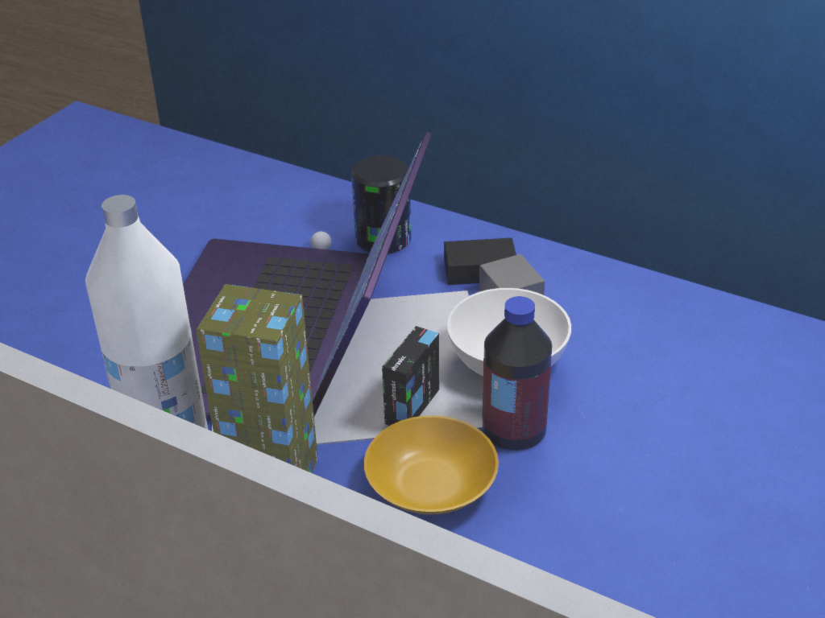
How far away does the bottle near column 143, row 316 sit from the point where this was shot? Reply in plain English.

From the viewpoint of this photo, the bottle near column 143, row 316 is 1.09 m away.

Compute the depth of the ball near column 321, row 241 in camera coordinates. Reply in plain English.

The distance from the camera to the ball near column 321, row 241 is 1.52 m.

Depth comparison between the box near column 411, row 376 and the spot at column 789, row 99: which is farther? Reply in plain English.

Depth comparison of the box near column 411, row 376 and the spot at column 789, row 99: the farther is the spot at column 789, row 99.

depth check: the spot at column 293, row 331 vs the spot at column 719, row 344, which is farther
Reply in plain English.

Given the spot at column 293, row 331 and the spot at column 719, row 344, the farther one from the lens is the spot at column 719, row 344.

